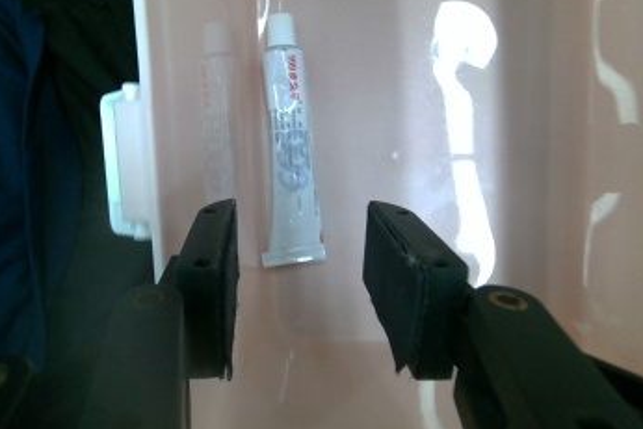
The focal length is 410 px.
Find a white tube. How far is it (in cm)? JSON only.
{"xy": [296, 247], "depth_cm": 22.2}
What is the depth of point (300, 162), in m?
0.208
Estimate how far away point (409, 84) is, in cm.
20.7
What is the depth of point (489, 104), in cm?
20.0
